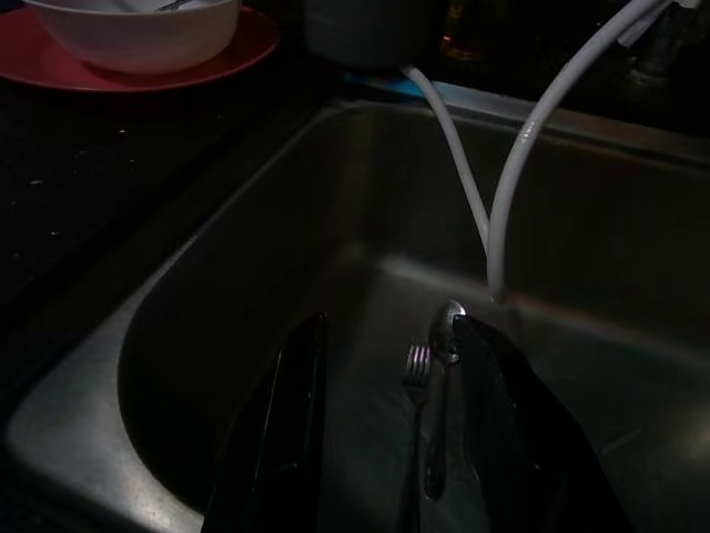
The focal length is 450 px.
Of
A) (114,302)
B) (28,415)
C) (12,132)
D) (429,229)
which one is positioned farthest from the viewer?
(429,229)

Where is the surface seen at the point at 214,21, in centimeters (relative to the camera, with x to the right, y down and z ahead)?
(-9.5, -15.9, 30.3)

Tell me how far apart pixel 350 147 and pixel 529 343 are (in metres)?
0.28

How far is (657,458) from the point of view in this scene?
1.311 feet

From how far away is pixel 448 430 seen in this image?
402mm

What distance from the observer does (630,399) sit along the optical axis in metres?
0.43

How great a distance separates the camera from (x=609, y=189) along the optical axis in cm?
39.3

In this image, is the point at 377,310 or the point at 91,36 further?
the point at 377,310

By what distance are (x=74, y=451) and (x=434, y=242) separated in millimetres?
377

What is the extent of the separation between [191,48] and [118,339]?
209mm

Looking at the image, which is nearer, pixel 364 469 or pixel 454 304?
pixel 364 469

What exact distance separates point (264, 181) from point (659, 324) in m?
0.42

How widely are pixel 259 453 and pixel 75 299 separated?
0.570 ft

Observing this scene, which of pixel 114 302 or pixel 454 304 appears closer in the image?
pixel 114 302

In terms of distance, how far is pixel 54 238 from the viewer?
20.6 centimetres

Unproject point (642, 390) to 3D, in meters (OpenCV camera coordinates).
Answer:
(0.286, 0.133, 0.437)

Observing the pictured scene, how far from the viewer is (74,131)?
27.4 cm

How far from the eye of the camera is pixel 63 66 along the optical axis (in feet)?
1.07

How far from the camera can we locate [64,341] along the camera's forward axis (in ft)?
0.65

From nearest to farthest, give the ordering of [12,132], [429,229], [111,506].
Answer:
[111,506] → [12,132] → [429,229]

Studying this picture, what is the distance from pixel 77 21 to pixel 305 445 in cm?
31.5

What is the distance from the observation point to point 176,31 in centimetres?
29.0

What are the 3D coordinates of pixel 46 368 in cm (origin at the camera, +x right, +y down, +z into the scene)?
(-13.2, 4.8, 19.0)
